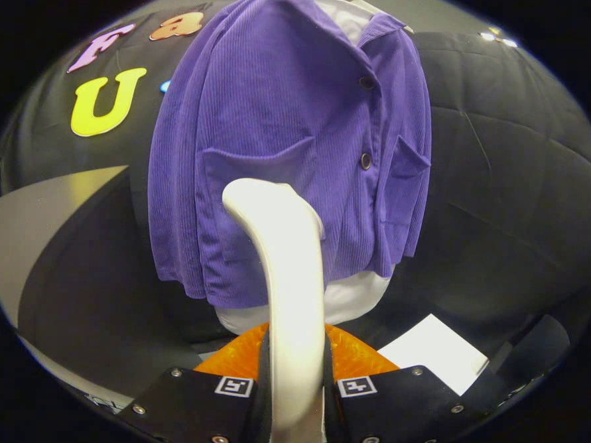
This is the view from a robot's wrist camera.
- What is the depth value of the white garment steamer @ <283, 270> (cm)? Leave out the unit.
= 12.2
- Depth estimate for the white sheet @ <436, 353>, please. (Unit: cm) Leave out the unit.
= 42.3
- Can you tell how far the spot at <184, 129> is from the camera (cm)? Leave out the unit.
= 18.3
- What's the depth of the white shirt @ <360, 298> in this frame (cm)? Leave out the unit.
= 35.1
